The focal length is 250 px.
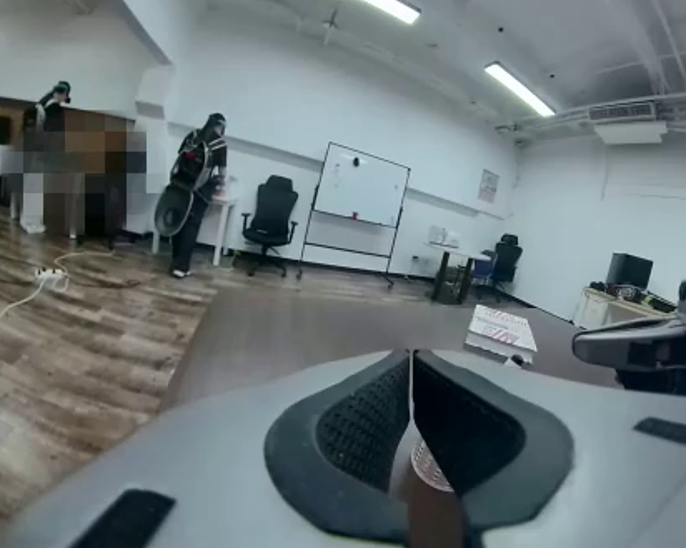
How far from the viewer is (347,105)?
9.530ft

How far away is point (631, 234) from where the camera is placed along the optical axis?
6.228 feet

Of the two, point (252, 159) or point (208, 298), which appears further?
point (252, 159)

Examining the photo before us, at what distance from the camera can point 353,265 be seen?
3691 mm

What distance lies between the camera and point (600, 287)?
186.4 cm

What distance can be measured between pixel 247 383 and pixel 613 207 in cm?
431.8

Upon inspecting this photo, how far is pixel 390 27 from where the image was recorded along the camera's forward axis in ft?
6.92

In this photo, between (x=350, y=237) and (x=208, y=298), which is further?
(x=350, y=237)

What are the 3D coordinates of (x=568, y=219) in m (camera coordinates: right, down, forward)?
(3.443, -0.737, 2.804)

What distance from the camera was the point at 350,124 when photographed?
9.839 ft

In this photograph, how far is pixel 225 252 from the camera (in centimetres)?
327.1

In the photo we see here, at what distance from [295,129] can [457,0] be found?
2.41m

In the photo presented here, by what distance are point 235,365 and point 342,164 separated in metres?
3.06

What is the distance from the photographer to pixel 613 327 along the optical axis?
0.509 feet

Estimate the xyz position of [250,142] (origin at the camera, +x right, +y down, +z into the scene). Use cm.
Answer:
(-121.4, -156.5, 287.5)

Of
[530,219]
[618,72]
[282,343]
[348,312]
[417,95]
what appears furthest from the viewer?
[530,219]

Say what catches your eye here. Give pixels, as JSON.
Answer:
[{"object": "holder", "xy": [425, 467]}]

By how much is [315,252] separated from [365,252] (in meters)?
0.70
